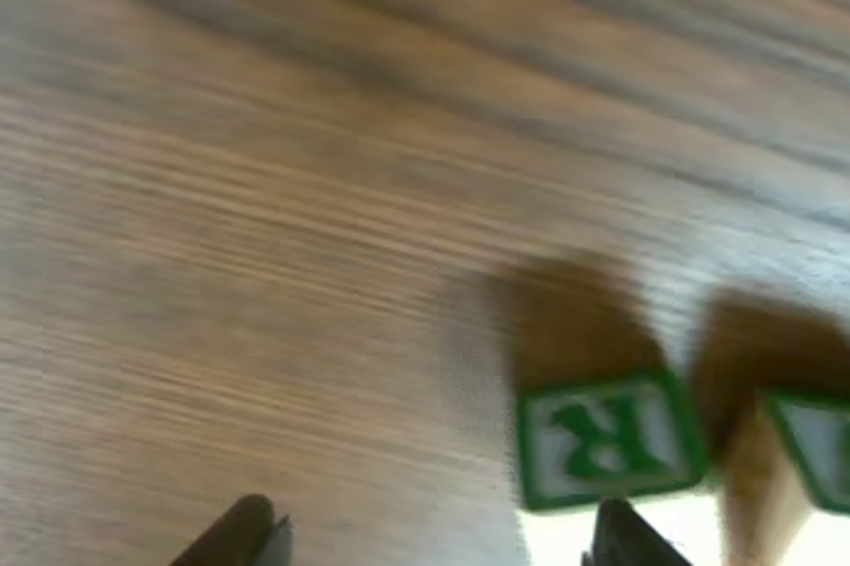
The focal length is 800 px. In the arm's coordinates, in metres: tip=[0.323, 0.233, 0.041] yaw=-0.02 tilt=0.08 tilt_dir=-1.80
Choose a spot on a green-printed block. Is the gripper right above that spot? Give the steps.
Green-printed block: pixel (611, 433)
Where the gripper would land: (436, 304)
Gap right in the image ≈ 0.029 m
Gap up in the image ≈ -0.016 m
Image right, in the arm's axes = (cos(yaw), sin(yaw)) = (cos(-0.02), sin(-0.02)) = (1.000, -0.020)
Image up, in the arm's axes = (-sin(yaw), cos(yaw)) = (0.020, 1.000)
Move = gap right · image right + gap up · image up = 0.029 · (1.000, -0.020) + (-0.016) · (0.020, 1.000) = (0.029, -0.017) m
New position = tip + move = (0.323, 0.233) + (0.029, -0.017) = (0.352, 0.216) m
Length of the move = √(0.029² + (-0.017)²) = 0.034 m
Lined up (within 0.02 m)? 0.034 ≥ 0.02, so no
